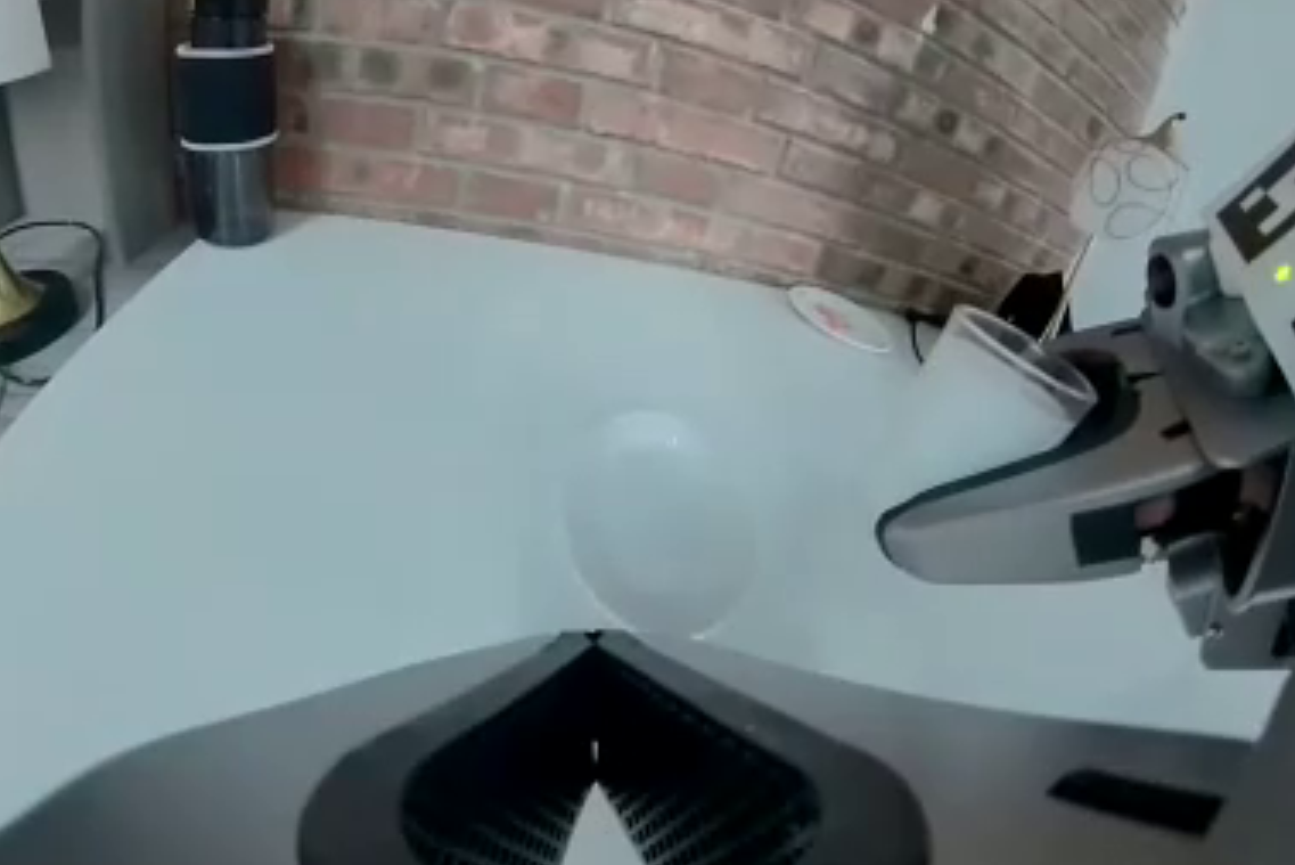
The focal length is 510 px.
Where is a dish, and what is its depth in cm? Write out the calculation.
Position in the image: (657, 524)
Opposite edges: (581, 447), (733, 599)
Span in the image = sqrt((733 - 581)^2 + (599 - 447)^2) = 215 px
Real span: about 13.1 cm
Distance from the camera = focal length * real span / span in the image = 510 * 13.1 / 215 = 31.1 cm
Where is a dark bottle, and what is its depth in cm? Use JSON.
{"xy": [227, 107], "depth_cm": 36.2}
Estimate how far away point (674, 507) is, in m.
0.311
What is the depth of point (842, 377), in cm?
52.2
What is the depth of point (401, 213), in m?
0.563
